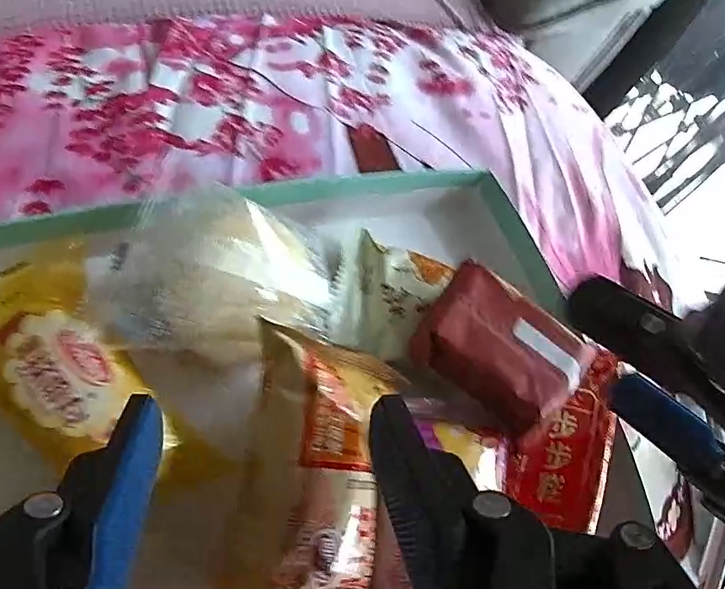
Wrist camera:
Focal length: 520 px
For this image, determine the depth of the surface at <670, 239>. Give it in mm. 392 mm
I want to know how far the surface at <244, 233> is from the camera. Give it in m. 0.167 m
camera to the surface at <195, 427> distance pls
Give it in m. 0.182 m
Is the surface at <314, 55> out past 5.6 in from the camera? Yes
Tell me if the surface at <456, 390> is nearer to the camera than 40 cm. Yes
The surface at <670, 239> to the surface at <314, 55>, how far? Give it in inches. 12.9 in
